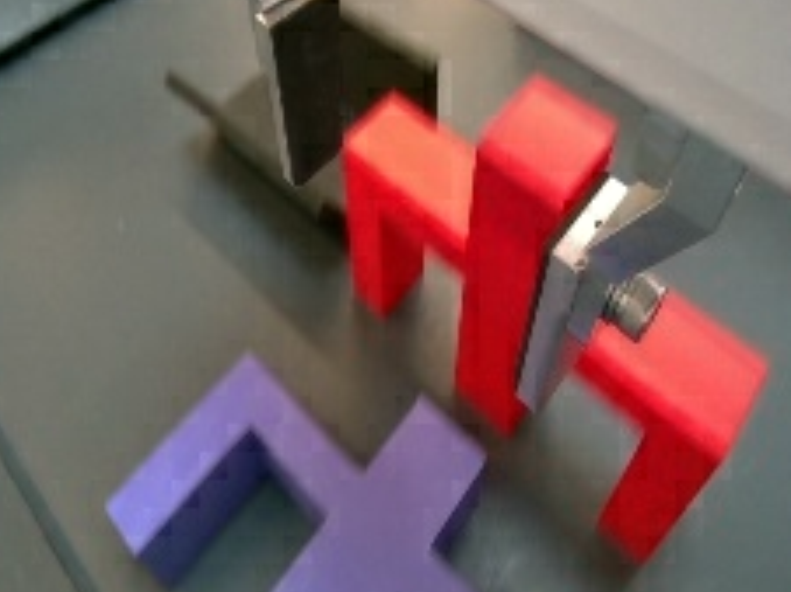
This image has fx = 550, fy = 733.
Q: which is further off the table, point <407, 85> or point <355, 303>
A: point <407, 85>
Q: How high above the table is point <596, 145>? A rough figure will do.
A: 100 mm
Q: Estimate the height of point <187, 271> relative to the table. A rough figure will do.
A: 0 mm
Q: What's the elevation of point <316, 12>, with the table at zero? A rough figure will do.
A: 126 mm
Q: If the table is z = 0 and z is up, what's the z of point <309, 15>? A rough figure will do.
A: 126 mm
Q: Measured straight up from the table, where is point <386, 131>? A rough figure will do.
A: 68 mm
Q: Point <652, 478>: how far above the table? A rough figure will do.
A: 41 mm
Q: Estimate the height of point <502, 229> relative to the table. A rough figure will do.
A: 81 mm
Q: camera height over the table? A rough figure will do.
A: 207 mm
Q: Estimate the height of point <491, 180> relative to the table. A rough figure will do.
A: 93 mm
